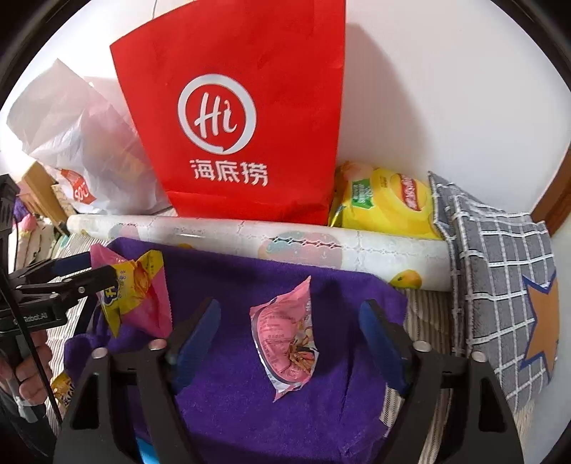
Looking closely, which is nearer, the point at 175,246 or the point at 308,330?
the point at 308,330

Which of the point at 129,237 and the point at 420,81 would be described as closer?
the point at 420,81

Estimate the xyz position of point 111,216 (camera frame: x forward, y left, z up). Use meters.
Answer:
(0.254, 0.276, 0.041)

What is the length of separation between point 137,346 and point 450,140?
1.556ft

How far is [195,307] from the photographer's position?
214mm

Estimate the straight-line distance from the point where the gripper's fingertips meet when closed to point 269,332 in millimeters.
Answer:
42

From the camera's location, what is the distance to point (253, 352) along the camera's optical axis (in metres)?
0.187

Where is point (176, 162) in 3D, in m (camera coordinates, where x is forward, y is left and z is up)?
(0.220, 0.133, 0.094)

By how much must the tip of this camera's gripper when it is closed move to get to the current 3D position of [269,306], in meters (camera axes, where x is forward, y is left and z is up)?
(0.042, 0.018, -0.014)

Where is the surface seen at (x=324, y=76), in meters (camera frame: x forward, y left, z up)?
(0.120, -0.024, 0.116)

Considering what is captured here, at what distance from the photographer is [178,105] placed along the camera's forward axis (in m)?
0.159

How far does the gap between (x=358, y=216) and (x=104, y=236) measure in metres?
0.371

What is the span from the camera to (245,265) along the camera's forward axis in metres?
0.218

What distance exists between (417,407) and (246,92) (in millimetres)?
208

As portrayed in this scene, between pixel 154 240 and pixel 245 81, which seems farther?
pixel 154 240

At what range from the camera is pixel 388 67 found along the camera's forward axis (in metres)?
0.176

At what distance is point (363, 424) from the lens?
0.119 meters

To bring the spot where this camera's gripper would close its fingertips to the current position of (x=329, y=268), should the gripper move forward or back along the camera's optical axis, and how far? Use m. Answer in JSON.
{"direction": "forward", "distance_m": 0.079}

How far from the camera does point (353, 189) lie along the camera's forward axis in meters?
0.253

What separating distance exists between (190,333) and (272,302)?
0.106 meters

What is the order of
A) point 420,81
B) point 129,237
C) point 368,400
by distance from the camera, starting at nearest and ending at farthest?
point 368,400 → point 420,81 → point 129,237

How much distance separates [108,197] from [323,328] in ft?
1.111

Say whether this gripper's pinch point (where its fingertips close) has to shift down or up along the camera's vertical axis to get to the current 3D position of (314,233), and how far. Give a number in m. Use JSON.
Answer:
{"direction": "up", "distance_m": 0.045}

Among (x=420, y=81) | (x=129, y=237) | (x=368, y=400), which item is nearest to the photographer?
(x=368, y=400)

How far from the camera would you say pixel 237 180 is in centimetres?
22.4

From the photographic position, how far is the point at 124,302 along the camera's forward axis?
0.166 meters

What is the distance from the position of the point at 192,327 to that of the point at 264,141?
6.36 inches
